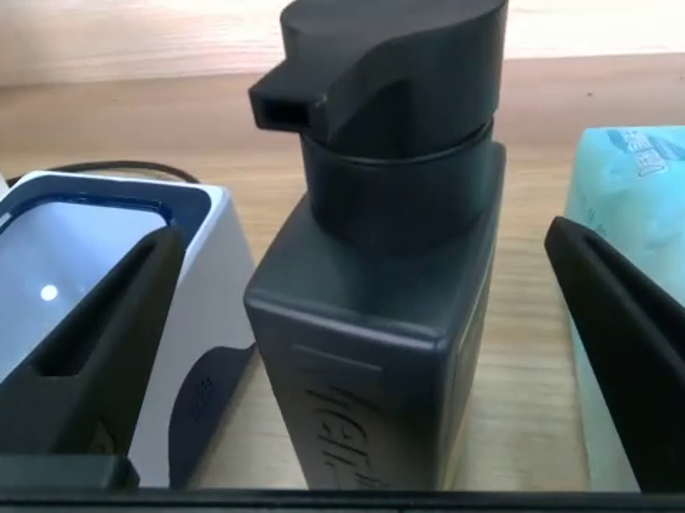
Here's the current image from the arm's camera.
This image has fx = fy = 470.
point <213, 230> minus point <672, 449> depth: 65 mm
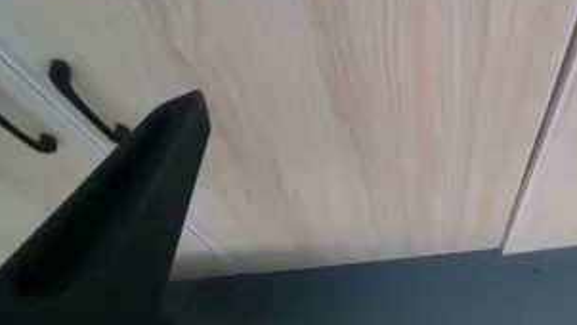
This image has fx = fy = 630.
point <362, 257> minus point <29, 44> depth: 589 mm
